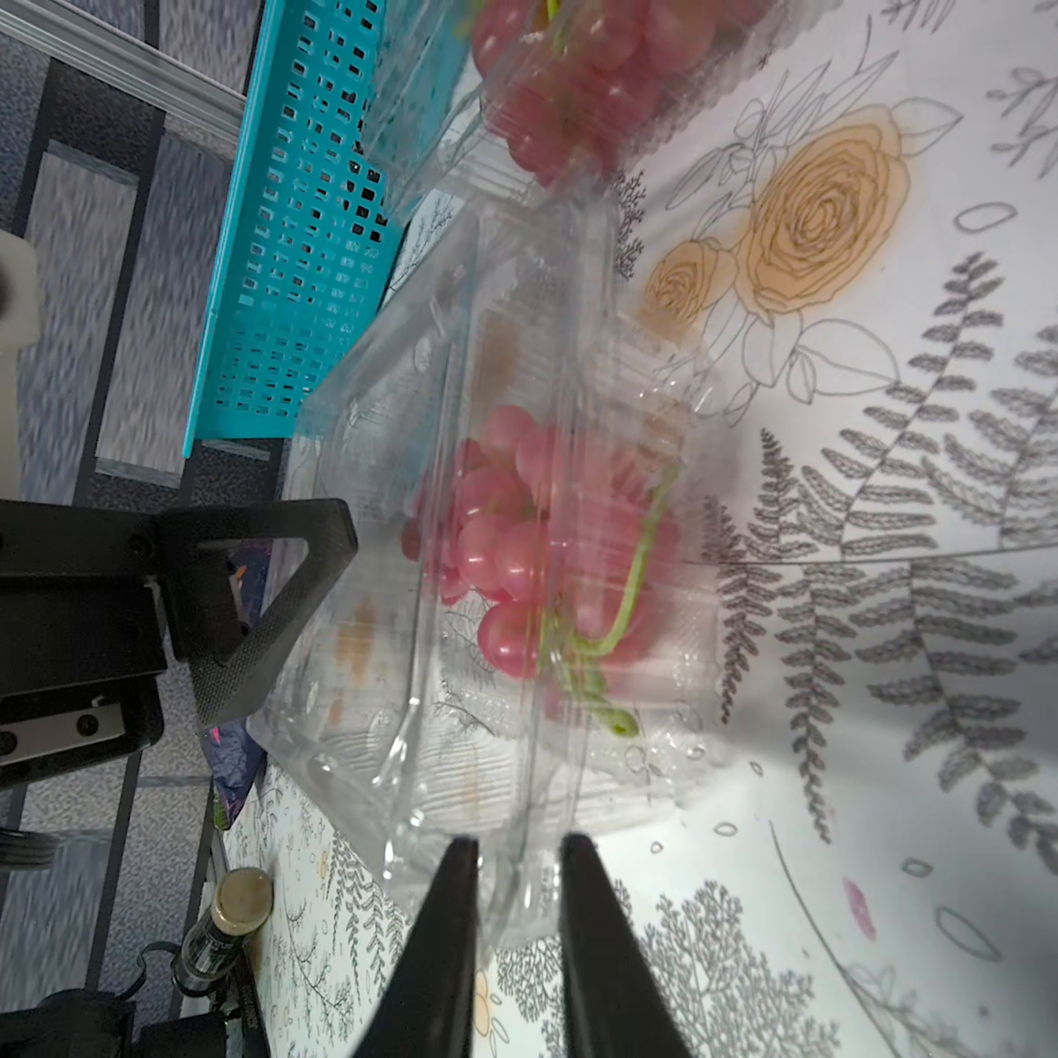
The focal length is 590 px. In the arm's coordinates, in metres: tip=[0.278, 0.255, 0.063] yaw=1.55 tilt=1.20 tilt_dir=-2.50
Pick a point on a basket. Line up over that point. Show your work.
Basket: at (312, 240)
Going straight down, the gripper lands at: (739, 852)
Offset right in the picture ≈ -0.232 m
Offset up in the picture ≈ 0.315 m
Picture right, in the arm's axes = (cos(yaw), sin(yaw)) = (cos(1.55), sin(1.55)) = (0.021, 1.000)
Picture up, in the arm's axes = (-sin(yaw), cos(yaw)) = (-1.000, 0.021)
Move = offset right × picture right + offset up × picture up = -0.232 × (0.021, 1.000) + 0.315 × (-1.000, 0.021) = (-0.320, -0.225) m
New position = tip + move = (0.278, 0.255) + (-0.320, -0.225) = (-0.042, 0.030) m
Length of the move = √((-0.320)² + (-0.225)²) = 0.391 m
Lined up already (within 0.02 m)? 0.391 ≥ 0.02, so no
